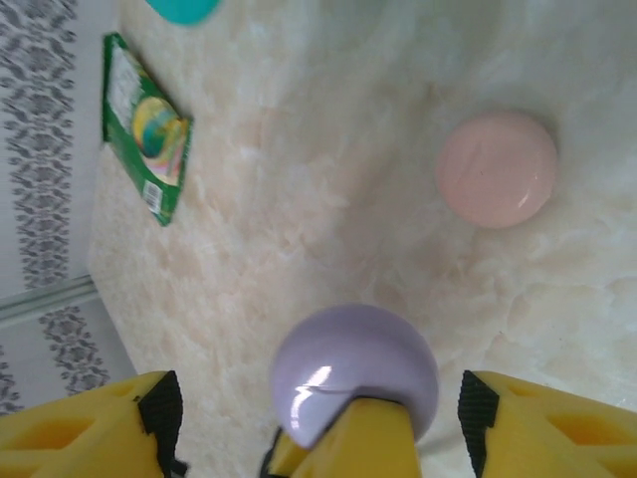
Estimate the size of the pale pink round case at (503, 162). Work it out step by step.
True size ≈ 4.8 cm
Edges: (455, 211), (542, 125)
Size in pixels = √((542 − 455)² + (211 − 125)²) = 122 px
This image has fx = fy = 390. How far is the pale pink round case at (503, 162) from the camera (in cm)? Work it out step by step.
Distance from the camera = focal length × true size ÷ size in pixels = 390 × 4.8 ÷ 122 = 15.3 cm
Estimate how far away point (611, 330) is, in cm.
16.1
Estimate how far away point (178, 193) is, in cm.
40.3
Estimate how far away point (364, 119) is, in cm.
22.1
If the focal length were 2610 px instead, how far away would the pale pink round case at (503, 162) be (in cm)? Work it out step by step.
Distance from the camera = focal length × true size ÷ size in pixels = 2610 × 4.8 ÷ 122 = 102.7 cm
